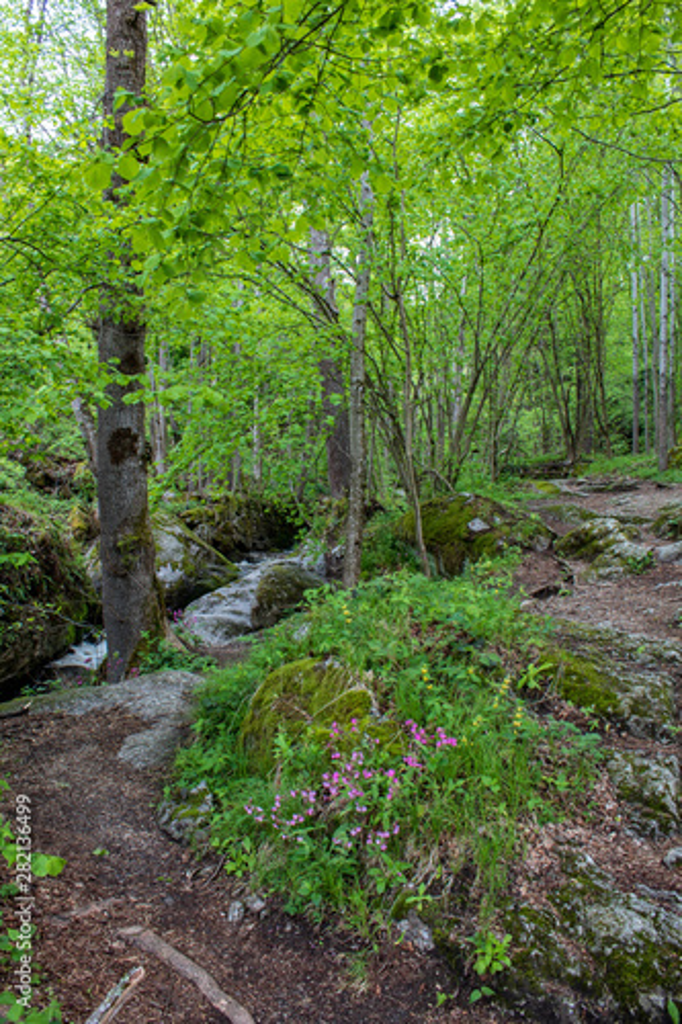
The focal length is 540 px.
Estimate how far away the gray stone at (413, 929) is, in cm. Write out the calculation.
Edges: (402, 919), (433, 950)
Actual span ~ 19.1 cm
Span in the image = sqrt((433 - 402)**2 + (950 - 919)**2) = 44 px
Depth = focal length * actual span / span in the image = 540 * 19.1 / 44 = 234.4 cm
